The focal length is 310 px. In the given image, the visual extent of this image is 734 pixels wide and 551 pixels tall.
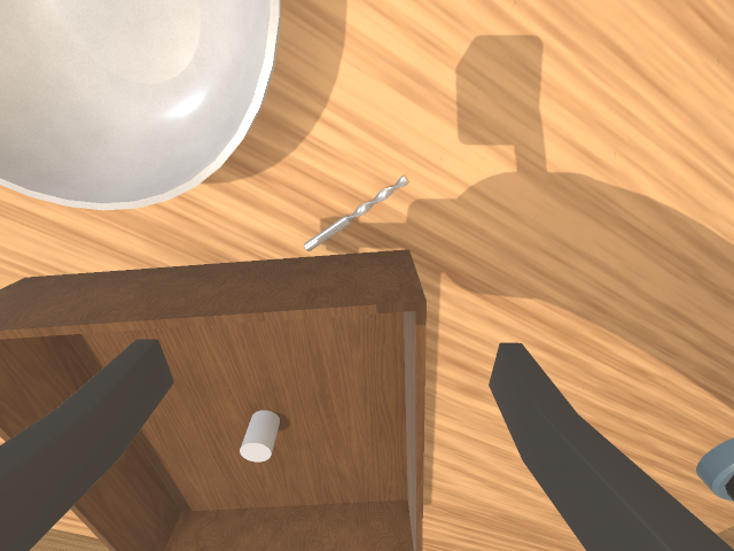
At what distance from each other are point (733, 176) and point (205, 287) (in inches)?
12.71

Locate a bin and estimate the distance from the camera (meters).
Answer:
(231, 379), 0.259 meters

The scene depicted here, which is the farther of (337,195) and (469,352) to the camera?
(469,352)

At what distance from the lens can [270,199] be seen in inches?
7.60

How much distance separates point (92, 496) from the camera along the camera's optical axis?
0.815 feet

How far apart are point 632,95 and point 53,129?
0.971ft

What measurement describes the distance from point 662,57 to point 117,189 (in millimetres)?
277

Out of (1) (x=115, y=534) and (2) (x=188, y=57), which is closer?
(2) (x=188, y=57)

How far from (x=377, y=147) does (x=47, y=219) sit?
21.2 centimetres

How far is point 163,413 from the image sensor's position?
0.277 m

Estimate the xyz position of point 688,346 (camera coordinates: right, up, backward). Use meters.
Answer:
(0.258, -0.057, -0.252)

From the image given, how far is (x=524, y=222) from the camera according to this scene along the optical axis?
202 millimetres

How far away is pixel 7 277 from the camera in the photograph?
0.709 ft

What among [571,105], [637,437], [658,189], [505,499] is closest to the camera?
[571,105]

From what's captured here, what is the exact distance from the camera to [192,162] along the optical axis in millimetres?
149

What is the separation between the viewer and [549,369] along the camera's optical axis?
10.30 inches

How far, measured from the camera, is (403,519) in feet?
1.083

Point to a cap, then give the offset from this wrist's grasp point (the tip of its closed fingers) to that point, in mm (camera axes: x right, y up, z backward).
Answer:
[260,436], offset (-75, -105, -161)

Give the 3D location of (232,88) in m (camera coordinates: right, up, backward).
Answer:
(-0.065, 0.090, -0.151)
